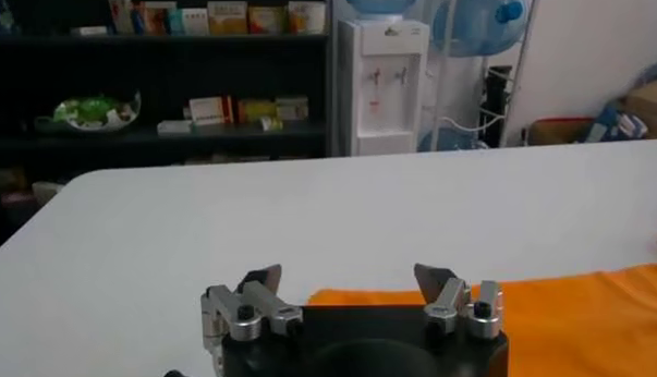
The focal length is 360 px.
The spot at (x=520, y=210) lies at roughly 0.38 meters from the camera.
Going straight from the spot at (x=548, y=50) to the spot at (x=646, y=348) covers 1.99 meters.
In the comparison between the spot at (x=555, y=156) and the spot at (x=646, y=348), the closer to the camera is the spot at (x=646, y=348).
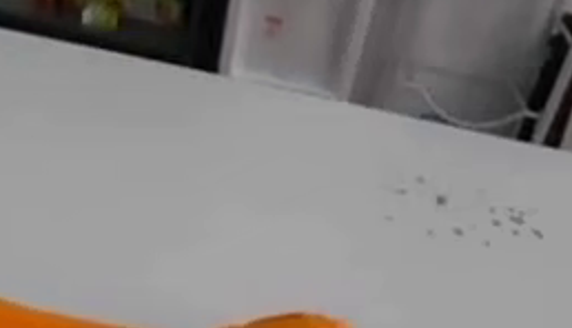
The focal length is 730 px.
The spot at (x=466, y=189) lies at roughly 0.58 meters from the camera.
Going straight from the spot at (x=524, y=29) to the spot at (x=169, y=162) covers 1.61 meters.
In the comparison between the spot at (x=455, y=45) and the spot at (x=16, y=300), the closer to the camera is the spot at (x=16, y=300).
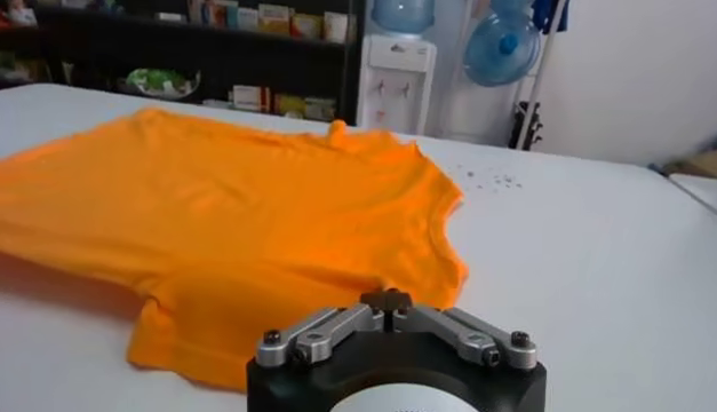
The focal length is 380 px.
The spot at (x=659, y=36) lies at roughly 1.64 meters from the camera.
Going straight from the spot at (x=485, y=275) to the spot at (x=659, y=36) covers 1.97 meters.
In the comparison between the spot at (x=604, y=31) and the spot at (x=485, y=275), the closer to the camera is the spot at (x=485, y=275).
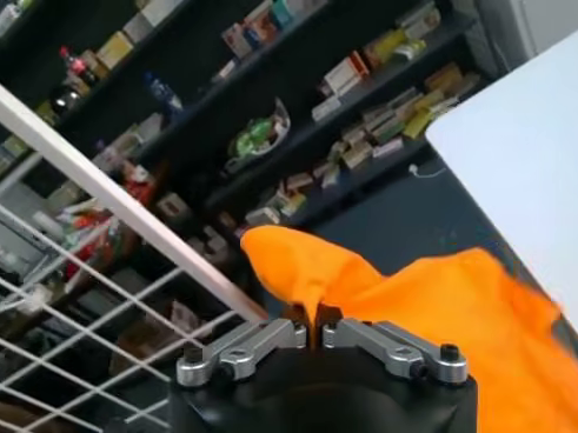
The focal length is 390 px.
The spot at (x=383, y=198) lies at roughly 1.90 meters from the camera.
Going straight from the spot at (x=28, y=210) to the spot at (x=213, y=213) covers 1.08 meters.
In the comparison between the spot at (x=213, y=213) and the spot at (x=28, y=210), the closer to the camera is the spot at (x=213, y=213).
